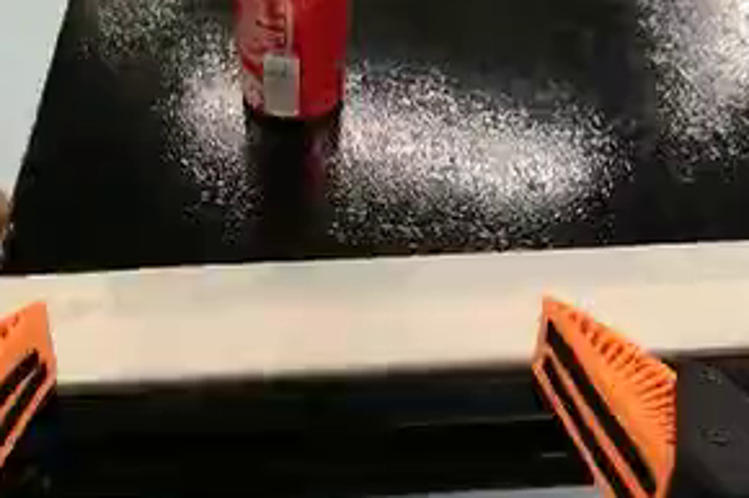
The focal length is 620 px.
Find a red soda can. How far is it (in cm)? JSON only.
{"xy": [295, 1], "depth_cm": 27.7}
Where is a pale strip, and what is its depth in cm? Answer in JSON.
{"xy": [471, 310], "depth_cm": 26.0}
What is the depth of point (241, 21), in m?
0.30
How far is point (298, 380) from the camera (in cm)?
24.2
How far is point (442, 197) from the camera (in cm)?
30.0
